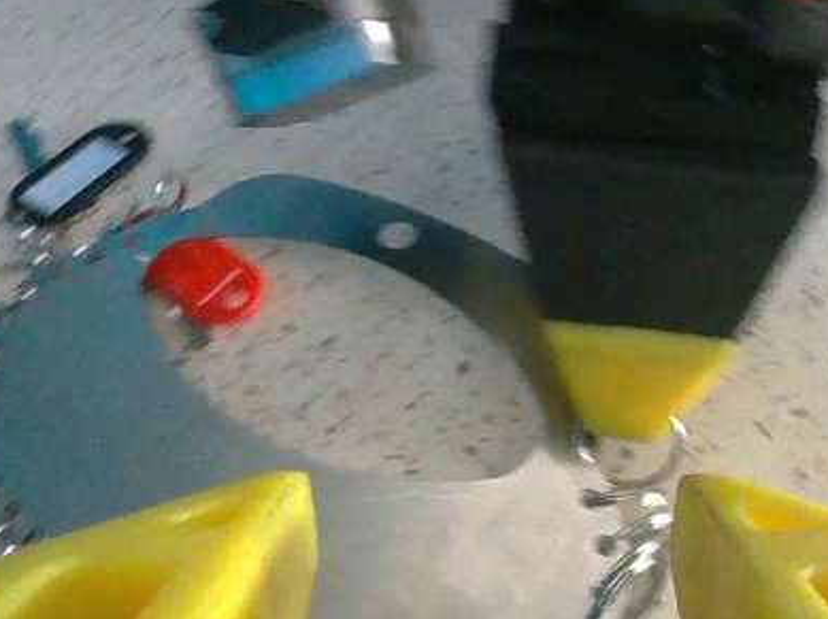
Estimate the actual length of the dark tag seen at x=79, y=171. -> Roughly 0.047 m
